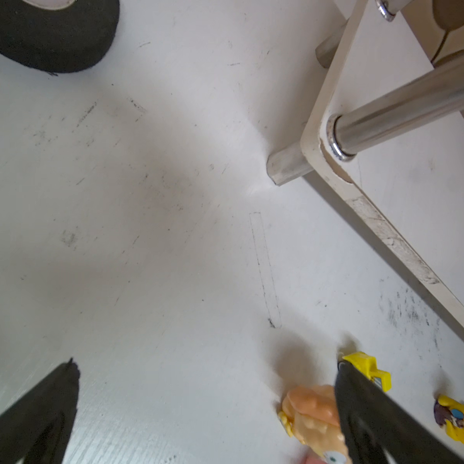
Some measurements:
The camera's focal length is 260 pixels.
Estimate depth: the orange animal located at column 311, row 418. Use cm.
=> 17cm
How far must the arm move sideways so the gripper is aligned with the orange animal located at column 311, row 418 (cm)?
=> Right: 7cm
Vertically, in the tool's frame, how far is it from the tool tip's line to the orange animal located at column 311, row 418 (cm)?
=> Down: 9cm
